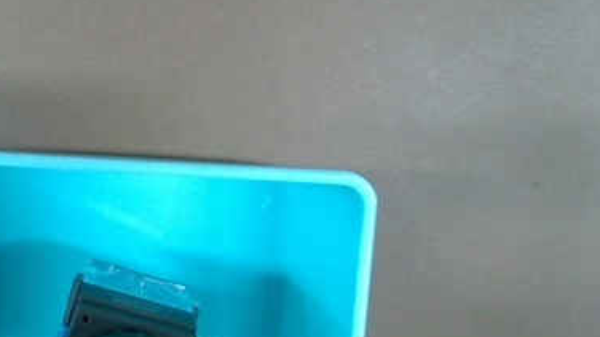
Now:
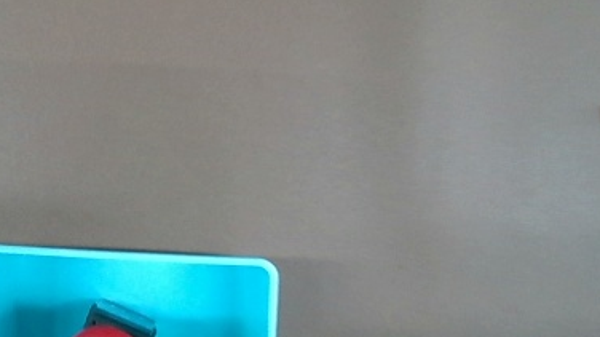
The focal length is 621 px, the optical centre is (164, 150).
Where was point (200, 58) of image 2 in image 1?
out of view
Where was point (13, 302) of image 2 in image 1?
out of view
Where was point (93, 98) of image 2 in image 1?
out of view
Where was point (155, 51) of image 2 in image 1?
out of view
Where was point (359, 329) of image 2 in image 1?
[466, 276]
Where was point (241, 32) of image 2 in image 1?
out of view
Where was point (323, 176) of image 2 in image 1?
[424, 40]
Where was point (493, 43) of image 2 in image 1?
out of view
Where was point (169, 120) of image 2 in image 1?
out of view
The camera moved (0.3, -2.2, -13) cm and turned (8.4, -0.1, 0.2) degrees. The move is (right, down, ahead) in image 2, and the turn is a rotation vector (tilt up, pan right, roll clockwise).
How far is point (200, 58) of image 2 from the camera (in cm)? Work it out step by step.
Same point in image 1: out of view, so can't triangulate
Estimated depth ≈ 35.7 cm
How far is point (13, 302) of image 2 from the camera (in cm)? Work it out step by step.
Same point in image 1: out of view, so can't triangulate
Estimated depth ≈ 35.4 cm
